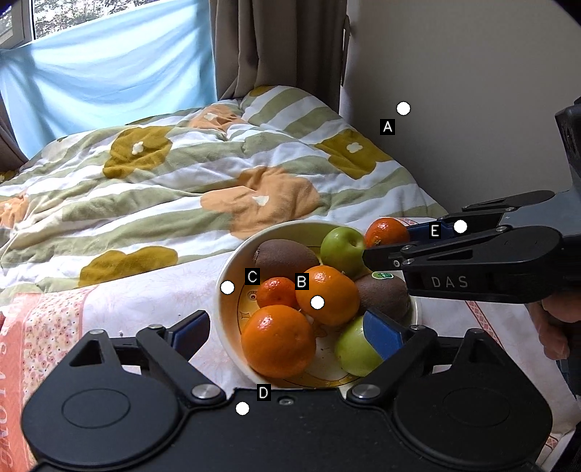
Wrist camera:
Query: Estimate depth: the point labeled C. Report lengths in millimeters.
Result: 258 mm
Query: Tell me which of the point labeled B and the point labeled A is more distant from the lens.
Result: the point labeled A
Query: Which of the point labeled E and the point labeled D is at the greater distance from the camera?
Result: the point labeled E
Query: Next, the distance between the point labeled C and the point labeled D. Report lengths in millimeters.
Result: 209 mm
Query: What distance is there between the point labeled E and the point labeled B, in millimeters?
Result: 131 mm
